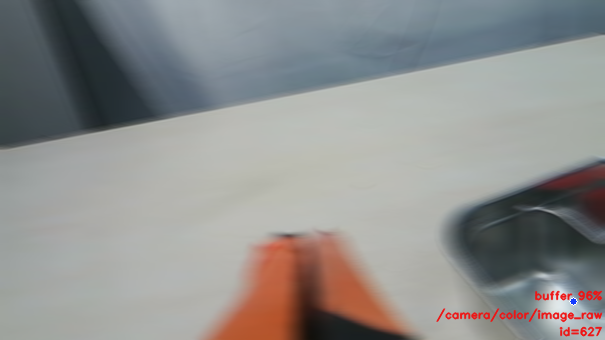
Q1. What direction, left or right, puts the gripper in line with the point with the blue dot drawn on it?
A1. Right.

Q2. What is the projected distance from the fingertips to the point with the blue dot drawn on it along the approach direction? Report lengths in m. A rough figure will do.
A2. About 0.18 meters.

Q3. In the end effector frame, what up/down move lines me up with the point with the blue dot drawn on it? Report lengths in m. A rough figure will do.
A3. Down 0.15 meters.

